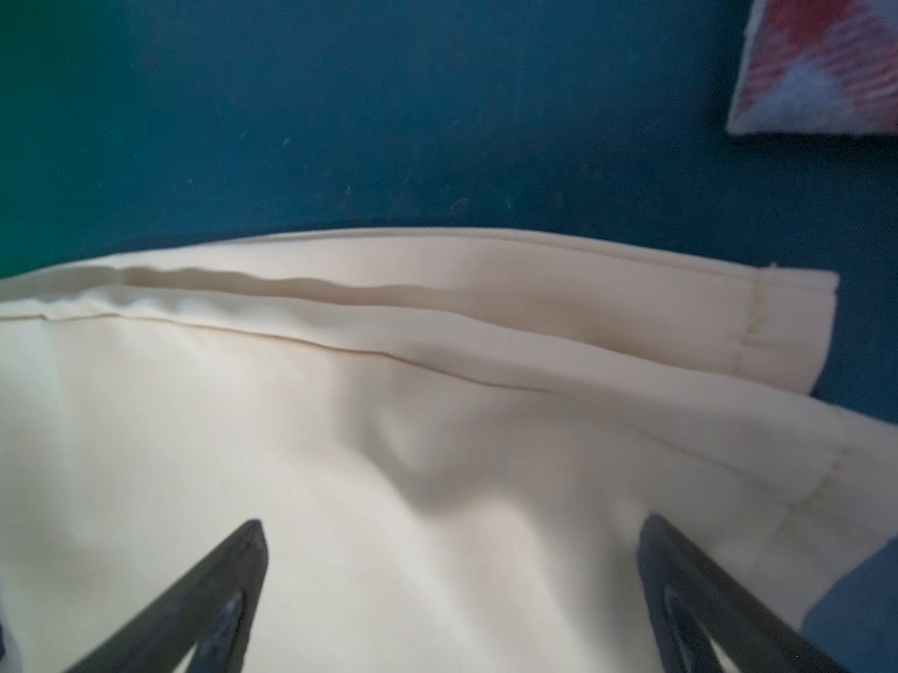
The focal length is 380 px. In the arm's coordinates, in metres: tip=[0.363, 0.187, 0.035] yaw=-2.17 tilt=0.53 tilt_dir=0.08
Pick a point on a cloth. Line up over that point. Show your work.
Cloth: at (452, 400)
Where the gripper would land: (468, 500)
Offset right in the image ≈ -0.005 m
Offset up in the image ≈ 0.028 m
Image right, in the arm's axes = (cos(yaw), sin(yaw)) = (cos(-2.17), sin(-2.17)) = (-0.564, -0.826)
Image up, in the arm's axes = (-sin(yaw), cos(yaw)) = (0.826, -0.564)
Move = offset right × image right + offset up × image up = -0.005 × (-0.564, -0.826) + 0.028 × (0.826, -0.564) = (0.026, -0.012) m
Target = tip + move = (0.363, 0.187) + (0.026, -0.012) = (0.389, 0.175) m
Distance to move = √(0.026² + (-0.012)²) = 0.029 m
Already lined up (within 0.02 m)? 0.029 ≥ 0.02, so no
